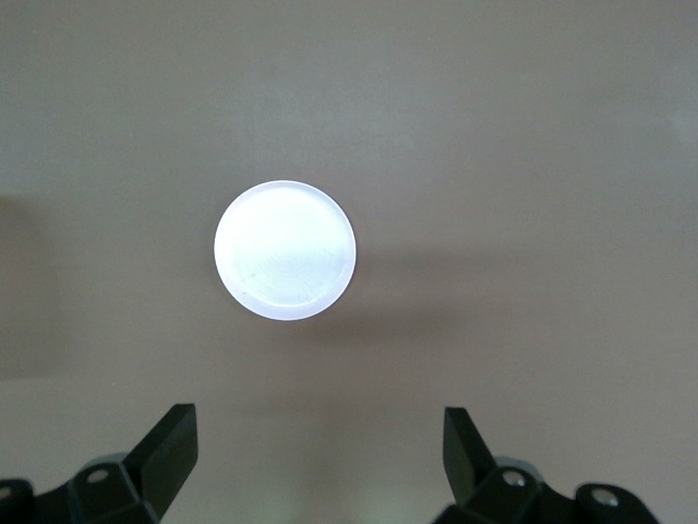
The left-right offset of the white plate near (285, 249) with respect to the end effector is 7.3 centimetres to the left.
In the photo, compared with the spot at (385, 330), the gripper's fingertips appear lower.
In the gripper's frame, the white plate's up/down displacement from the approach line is 3.3 centimetres up.
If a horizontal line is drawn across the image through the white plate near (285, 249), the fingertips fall below it.
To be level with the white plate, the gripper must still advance 40.1 centimetres.
